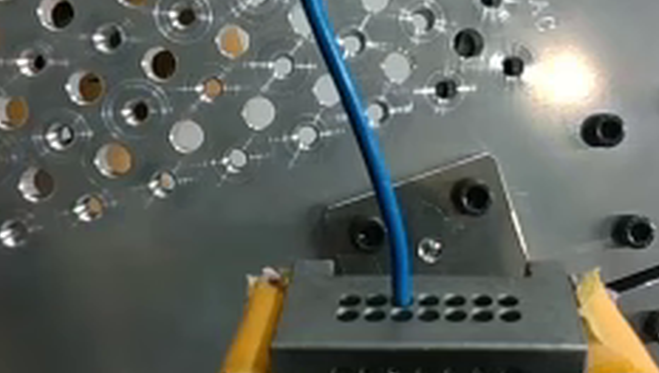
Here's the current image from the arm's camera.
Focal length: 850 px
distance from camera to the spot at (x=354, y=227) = 227 millimeters
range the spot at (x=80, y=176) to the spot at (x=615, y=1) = 152 millimeters
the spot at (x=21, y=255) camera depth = 232 millimeters
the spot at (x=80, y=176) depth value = 231 millimeters
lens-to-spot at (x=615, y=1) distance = 231 millimeters
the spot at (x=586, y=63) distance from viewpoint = 233 millimeters
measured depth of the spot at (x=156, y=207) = 232 millimeters
